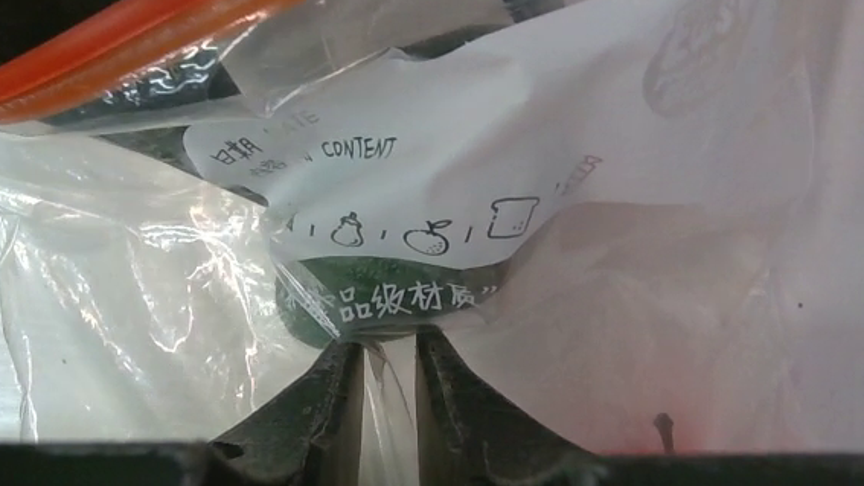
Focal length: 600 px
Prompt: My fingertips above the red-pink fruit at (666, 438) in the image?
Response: Yes.

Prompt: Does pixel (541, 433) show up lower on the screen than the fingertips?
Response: Yes.

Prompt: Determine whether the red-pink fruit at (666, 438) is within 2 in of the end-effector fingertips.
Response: No.

